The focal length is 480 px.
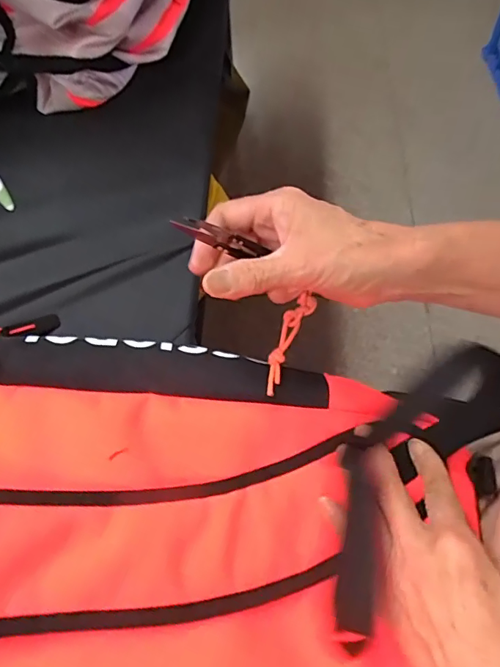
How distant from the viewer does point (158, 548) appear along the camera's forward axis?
0.308 meters

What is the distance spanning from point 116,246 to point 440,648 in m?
0.389

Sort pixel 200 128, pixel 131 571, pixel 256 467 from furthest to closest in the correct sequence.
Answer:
1. pixel 200 128
2. pixel 256 467
3. pixel 131 571

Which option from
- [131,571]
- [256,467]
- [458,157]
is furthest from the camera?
[458,157]

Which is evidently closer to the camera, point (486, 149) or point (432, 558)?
point (432, 558)

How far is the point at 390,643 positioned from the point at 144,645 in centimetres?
15.0

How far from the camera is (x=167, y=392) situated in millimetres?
363

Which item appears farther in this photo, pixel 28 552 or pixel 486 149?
pixel 486 149

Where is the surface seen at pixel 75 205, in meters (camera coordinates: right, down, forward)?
(-0.175, -0.128, 0.469)

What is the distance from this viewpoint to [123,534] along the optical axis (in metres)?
0.306

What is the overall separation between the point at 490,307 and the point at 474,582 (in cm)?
17.0

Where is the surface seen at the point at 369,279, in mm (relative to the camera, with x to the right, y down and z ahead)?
(70, -32, 288)

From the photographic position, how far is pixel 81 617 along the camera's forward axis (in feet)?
0.941

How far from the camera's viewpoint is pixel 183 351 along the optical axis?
38.0 cm

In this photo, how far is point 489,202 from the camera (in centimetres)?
145.7

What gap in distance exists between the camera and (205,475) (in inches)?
13.36

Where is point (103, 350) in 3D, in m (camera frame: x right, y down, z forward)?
(-0.114, 0.013, 0.368)

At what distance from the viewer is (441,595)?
0.272 metres

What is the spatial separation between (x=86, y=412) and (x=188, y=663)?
0.171 metres

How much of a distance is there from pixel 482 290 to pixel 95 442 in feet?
0.908

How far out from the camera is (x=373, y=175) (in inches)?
54.73

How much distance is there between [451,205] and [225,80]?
833 mm
